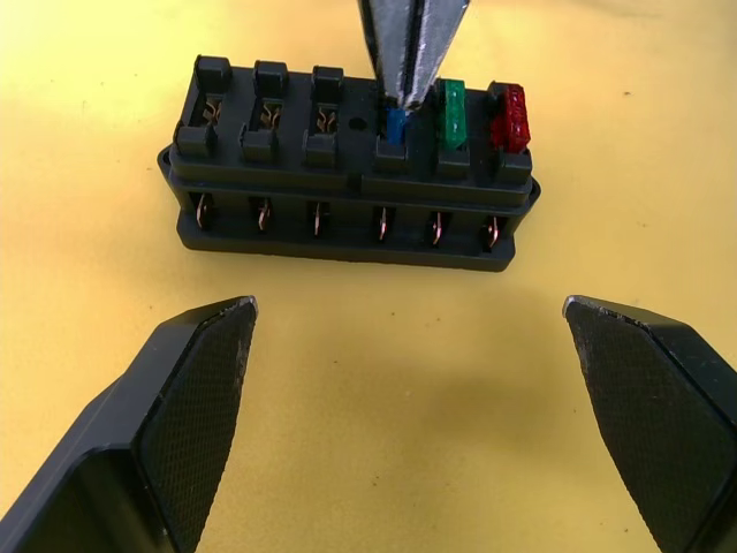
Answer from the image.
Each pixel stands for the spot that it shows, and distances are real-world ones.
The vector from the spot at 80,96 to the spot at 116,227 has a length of 2.2 inches.
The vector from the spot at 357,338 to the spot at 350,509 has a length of 1.7 inches.
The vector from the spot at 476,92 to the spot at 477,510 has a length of 4.4 inches.
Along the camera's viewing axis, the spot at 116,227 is 5.3 inches out.
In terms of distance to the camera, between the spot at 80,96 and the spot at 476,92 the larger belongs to the spot at 80,96.
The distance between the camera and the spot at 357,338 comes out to 5.0 inches.
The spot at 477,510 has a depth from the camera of 4.3 inches.
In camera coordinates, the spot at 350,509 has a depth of 4.3 inches.
